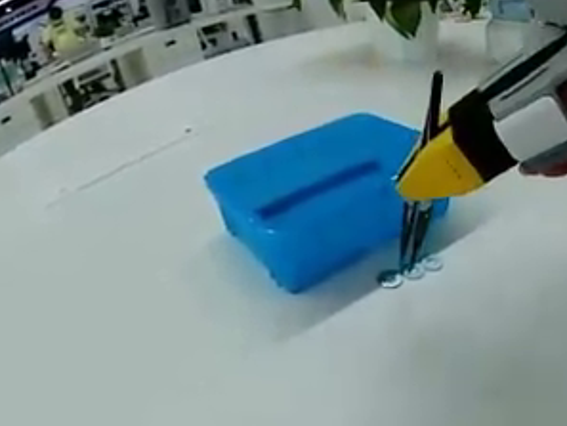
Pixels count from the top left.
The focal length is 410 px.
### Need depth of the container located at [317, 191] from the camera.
35.0 cm

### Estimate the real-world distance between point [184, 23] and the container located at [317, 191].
302.6 cm

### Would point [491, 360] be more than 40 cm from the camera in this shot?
no

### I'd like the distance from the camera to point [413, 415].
17.7 cm

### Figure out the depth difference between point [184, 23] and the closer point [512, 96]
272.0 cm

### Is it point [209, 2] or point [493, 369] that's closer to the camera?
point [493, 369]

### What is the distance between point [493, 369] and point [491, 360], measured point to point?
0.7 cm

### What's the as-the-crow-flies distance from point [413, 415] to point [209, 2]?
347.1 cm

